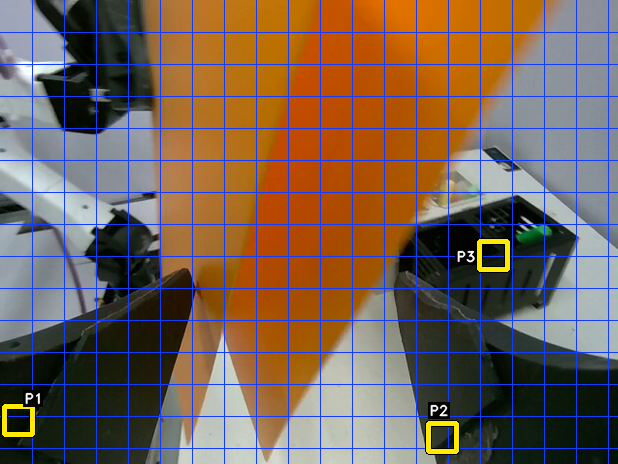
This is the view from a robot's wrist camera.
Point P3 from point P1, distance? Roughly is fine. 47 centimeters.
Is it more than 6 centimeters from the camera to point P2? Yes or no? Yes.
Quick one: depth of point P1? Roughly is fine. 6 centimeters.
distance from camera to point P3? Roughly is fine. 45 centimeters.
